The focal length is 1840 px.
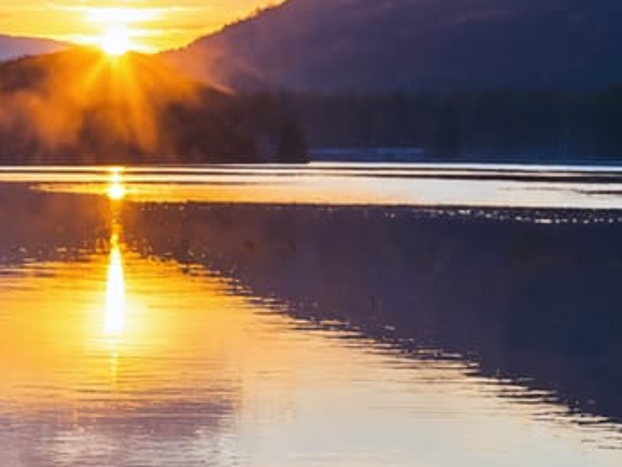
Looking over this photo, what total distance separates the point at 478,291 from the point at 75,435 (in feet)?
70.0

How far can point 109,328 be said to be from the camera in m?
30.2

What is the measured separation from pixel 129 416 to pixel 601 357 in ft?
33.7

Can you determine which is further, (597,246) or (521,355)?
(597,246)

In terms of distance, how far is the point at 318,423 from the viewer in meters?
20.9

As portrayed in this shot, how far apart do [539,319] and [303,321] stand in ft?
15.1

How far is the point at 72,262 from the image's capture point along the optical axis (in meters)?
44.7

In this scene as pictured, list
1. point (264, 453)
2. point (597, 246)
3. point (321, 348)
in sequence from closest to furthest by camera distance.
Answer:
1. point (264, 453)
2. point (321, 348)
3. point (597, 246)

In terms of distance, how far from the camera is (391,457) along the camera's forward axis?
18836mm

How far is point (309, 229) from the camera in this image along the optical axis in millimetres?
61889

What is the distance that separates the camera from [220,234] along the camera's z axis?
194 feet

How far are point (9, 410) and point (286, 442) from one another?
3.45 metres

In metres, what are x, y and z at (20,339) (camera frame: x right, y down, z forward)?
(-4.47, 1.64, 28.22)

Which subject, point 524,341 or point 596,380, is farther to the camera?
point 524,341

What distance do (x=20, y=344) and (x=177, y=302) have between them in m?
8.37

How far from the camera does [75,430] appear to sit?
1958cm

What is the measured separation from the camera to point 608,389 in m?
24.9

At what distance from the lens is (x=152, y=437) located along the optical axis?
63.6 feet

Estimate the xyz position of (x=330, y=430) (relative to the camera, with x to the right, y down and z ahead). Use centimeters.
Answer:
(21, 217, 2043)

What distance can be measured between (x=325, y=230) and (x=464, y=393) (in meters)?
36.9

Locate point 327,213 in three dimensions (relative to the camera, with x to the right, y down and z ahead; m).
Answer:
(0.63, -0.82, 74.36)

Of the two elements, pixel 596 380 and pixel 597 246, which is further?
pixel 597 246

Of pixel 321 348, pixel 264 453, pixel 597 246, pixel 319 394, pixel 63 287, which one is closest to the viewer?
pixel 264 453
